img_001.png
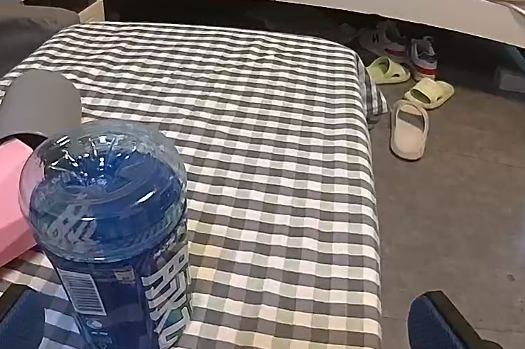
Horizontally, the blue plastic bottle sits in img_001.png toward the left.
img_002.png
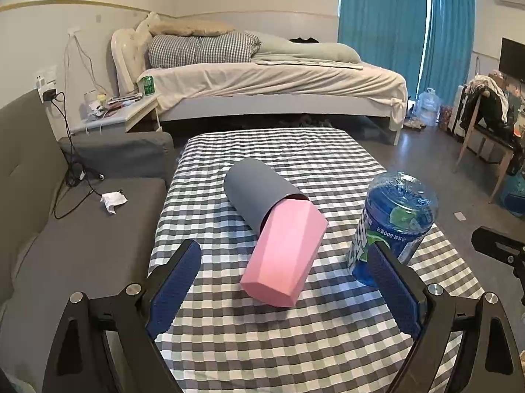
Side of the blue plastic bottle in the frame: right.
